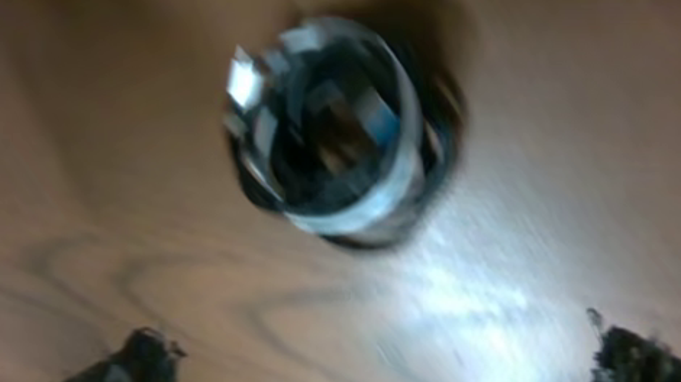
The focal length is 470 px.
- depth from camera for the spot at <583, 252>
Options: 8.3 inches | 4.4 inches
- 8.3 inches
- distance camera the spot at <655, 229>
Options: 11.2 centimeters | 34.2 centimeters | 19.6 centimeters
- 19.6 centimeters
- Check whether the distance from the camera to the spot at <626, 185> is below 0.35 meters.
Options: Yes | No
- Yes
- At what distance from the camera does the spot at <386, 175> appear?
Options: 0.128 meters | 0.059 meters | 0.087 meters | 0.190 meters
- 0.190 meters
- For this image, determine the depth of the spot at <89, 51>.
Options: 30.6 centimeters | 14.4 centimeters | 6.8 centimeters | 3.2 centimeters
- 30.6 centimeters
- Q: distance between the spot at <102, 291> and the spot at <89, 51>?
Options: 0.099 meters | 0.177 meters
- 0.177 meters
